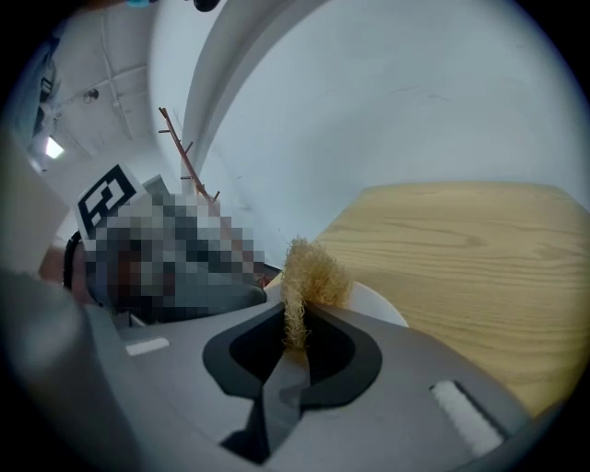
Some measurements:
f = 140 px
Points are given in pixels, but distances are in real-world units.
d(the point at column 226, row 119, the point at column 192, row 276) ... 84.6 centimetres
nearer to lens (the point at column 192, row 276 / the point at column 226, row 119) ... the point at column 192, row 276
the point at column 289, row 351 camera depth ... 9.0 centimetres
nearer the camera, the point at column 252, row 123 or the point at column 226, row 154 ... the point at column 252, row 123
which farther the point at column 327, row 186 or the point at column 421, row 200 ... the point at column 327, row 186
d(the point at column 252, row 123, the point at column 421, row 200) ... 66.3 centimetres
